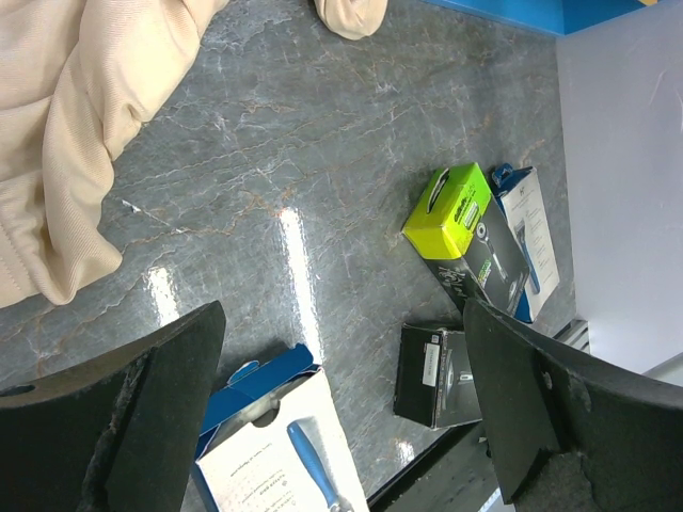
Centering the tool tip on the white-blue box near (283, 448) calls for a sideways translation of 4.6 cm left.
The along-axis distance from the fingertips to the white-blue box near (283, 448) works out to 0.7 cm.
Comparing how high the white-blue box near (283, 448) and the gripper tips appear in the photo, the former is lower.
